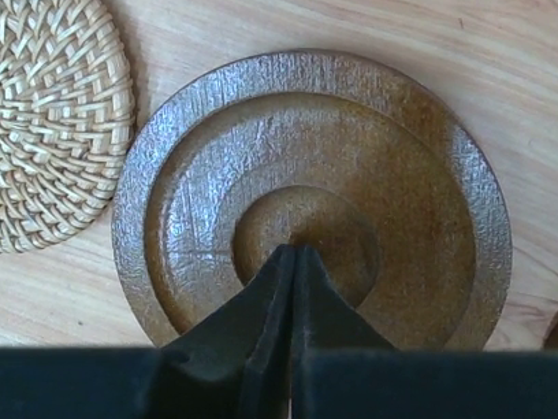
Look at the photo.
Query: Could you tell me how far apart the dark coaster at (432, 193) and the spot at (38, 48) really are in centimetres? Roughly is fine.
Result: About 11cm
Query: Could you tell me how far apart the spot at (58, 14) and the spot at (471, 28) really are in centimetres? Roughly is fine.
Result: About 11cm
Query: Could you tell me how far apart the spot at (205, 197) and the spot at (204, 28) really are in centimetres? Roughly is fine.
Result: About 5cm
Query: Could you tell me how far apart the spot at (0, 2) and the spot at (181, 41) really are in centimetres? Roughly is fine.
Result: About 5cm
